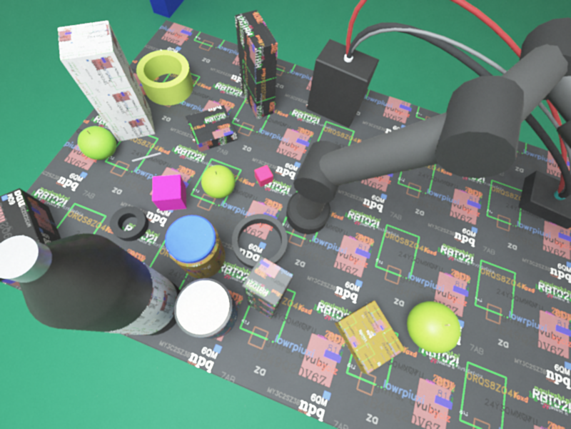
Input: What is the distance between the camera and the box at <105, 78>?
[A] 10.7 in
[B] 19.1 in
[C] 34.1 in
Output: [B]
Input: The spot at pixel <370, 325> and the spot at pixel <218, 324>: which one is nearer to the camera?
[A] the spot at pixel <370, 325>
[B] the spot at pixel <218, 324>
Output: [B]
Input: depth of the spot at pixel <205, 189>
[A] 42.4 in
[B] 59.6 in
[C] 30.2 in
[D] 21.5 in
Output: [D]
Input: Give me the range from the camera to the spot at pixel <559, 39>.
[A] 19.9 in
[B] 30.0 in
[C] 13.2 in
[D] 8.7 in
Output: [C]
